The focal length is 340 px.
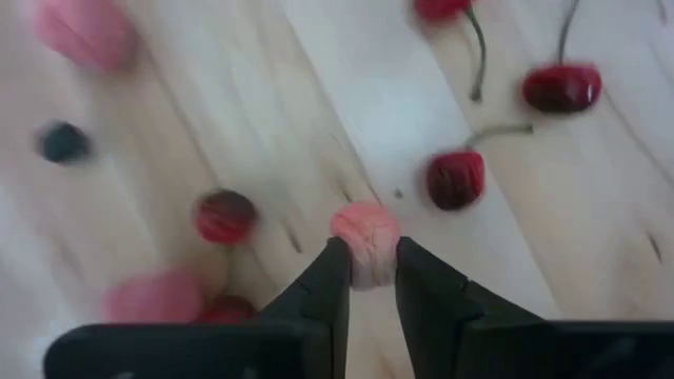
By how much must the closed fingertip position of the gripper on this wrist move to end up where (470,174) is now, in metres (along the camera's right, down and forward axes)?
(0.035, -0.025, 0.008)

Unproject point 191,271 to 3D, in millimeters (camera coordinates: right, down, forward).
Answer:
(-59, 32, 136)

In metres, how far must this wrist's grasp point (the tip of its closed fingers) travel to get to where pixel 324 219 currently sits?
0.032

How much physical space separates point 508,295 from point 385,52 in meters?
0.108

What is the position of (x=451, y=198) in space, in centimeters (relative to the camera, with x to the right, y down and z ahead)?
(4.0, 0.2, 12.1)

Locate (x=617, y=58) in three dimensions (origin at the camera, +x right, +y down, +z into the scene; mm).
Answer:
(110, -53, 133)

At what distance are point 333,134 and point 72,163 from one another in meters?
0.105

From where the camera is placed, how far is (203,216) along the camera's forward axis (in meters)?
0.119

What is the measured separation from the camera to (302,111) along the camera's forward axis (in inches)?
5.28

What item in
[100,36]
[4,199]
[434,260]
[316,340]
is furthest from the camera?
[4,199]

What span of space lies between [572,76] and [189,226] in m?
0.151

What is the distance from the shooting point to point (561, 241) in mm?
135

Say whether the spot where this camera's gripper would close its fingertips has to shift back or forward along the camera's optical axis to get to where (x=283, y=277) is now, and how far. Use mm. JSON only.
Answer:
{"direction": "forward", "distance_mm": 27}

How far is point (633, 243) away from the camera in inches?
5.32

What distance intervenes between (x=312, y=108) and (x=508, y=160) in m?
0.080

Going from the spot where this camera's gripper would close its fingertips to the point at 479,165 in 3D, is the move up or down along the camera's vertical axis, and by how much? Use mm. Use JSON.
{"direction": "up", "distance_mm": 28}

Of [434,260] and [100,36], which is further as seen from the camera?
[100,36]

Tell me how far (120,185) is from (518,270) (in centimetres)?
16.3

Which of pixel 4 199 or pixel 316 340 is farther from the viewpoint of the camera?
pixel 4 199

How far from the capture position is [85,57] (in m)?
0.118

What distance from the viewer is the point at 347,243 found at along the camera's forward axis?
0.356 ft

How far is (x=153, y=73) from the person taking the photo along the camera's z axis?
0.134m

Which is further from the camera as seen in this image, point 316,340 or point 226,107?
point 226,107

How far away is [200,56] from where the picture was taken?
0.134 metres

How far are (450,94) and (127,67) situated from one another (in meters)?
0.128

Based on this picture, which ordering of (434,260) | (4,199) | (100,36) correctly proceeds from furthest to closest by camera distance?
(4,199)
(100,36)
(434,260)

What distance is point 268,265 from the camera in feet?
0.446
